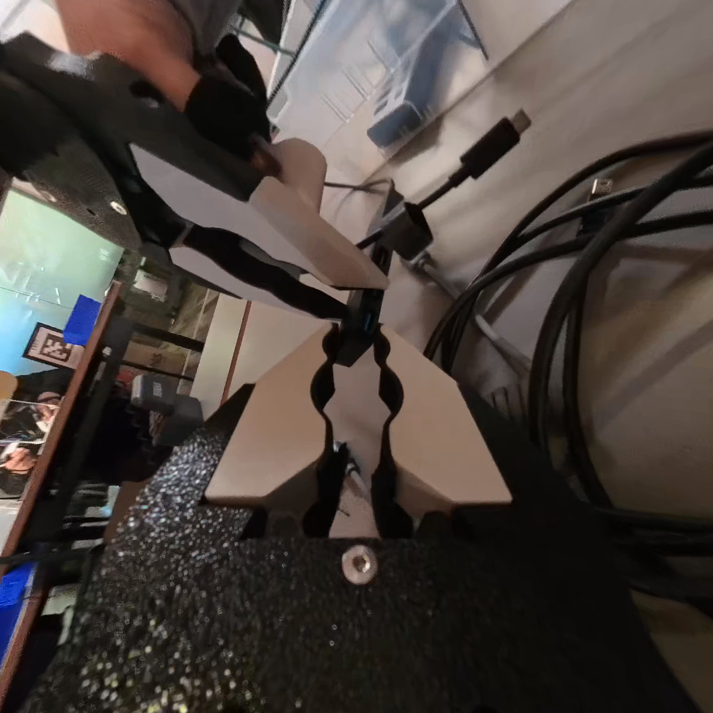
Point (395, 424) appears at a camera distance of 8.1 cm.
With point (265, 579) set to zero depth, point (7, 420) sits at 105.1 cm.
Measured in 3D, the distance from point (7, 420) to point (32, 477) is 23.2 cm.
When point (187, 233) and point (663, 404) are compared by distance to the camera, the closer is point (663, 404).
Point (663, 404) and point (292, 464) sit about 12.3 cm from each other.
